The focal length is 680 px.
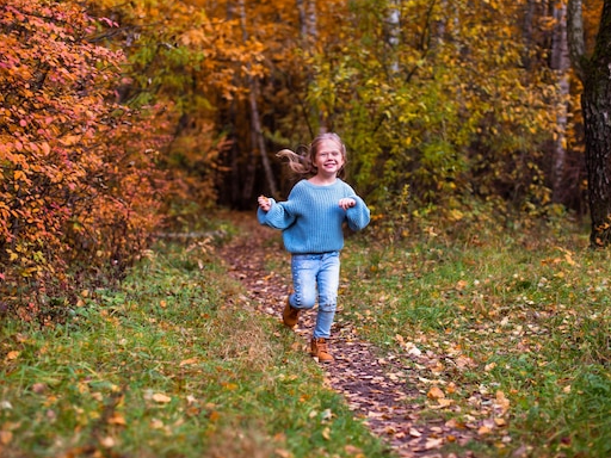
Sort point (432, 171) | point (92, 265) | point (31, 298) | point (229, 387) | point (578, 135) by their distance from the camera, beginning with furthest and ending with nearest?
point (578, 135) > point (432, 171) > point (92, 265) > point (31, 298) > point (229, 387)

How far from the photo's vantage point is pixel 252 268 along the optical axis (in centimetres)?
1073

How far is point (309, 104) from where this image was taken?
1300 centimetres

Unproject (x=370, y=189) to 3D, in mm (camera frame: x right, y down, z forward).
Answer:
(1147, -705, 11947)

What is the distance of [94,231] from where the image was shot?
754cm

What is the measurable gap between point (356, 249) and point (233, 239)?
4344 mm

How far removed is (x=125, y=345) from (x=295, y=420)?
1.68 meters

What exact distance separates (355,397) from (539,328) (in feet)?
7.13

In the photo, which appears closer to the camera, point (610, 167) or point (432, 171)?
point (610, 167)

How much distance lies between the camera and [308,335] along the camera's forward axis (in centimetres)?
686

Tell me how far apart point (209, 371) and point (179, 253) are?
587cm

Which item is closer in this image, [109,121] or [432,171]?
[109,121]

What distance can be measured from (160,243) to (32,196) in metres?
4.51

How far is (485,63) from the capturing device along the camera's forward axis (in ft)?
39.1

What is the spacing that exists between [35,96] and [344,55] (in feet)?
23.7

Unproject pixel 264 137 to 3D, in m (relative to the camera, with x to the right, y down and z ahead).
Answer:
(-1.30, -2.88, 21.37)

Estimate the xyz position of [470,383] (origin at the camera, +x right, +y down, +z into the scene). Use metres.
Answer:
(1.28, 1.20, 5.23)

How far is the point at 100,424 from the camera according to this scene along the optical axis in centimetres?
346

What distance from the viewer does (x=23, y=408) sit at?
3.64m

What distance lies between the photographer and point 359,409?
15.4 feet

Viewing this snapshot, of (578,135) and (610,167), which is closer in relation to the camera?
(610,167)

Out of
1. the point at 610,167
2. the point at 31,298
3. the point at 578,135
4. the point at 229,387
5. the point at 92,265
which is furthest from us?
the point at 578,135

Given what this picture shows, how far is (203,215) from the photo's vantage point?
16359 millimetres
